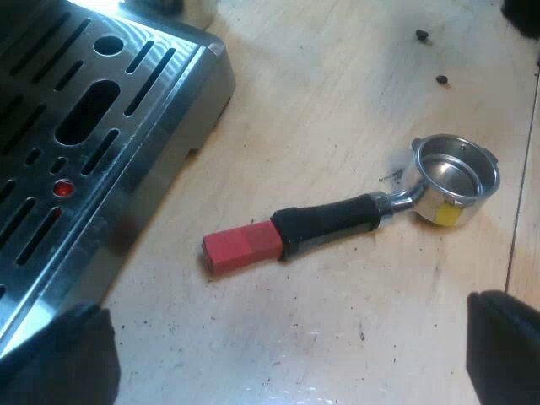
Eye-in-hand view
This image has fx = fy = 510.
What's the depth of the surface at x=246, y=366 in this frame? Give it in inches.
11.9 inches

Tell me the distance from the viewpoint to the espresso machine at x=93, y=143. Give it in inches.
12.0 inches

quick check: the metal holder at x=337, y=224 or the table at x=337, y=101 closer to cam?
the metal holder

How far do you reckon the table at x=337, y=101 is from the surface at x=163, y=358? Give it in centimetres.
24.6 centimetres

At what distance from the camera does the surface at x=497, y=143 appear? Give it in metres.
0.418 metres

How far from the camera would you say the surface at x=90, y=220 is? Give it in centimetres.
27.9 centimetres

